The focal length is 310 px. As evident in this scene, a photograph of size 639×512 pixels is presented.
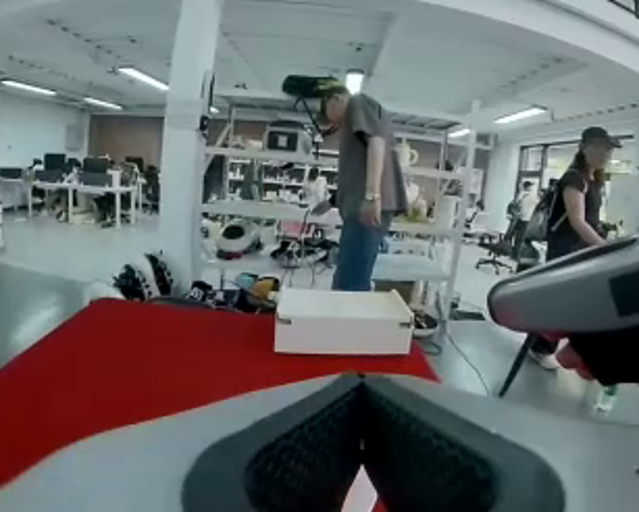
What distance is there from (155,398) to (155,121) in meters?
6.609

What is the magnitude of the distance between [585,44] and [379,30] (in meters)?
1.952

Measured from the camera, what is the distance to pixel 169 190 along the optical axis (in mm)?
2148

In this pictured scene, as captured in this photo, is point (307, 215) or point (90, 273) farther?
point (90, 273)

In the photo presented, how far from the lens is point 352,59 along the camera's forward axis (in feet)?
11.595

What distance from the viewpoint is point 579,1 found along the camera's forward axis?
147.1 cm

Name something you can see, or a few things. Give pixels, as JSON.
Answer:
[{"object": "round white plate", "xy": [352, 500]}]

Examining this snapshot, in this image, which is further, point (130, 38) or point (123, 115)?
point (123, 115)

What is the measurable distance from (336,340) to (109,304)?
1.668 ft

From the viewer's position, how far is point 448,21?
187.6 cm

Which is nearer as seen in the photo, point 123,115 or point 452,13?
point 452,13

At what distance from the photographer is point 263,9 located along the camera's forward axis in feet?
8.239

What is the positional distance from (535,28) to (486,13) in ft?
1.434

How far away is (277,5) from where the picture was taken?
2415mm

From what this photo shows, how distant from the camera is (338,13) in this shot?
2469 mm

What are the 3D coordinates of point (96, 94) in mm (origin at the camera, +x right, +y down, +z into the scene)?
(-4362, -2943, 4985)

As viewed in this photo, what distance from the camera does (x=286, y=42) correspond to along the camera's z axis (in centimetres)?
327.4

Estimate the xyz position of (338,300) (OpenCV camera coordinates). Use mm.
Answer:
(36, 89, 619)
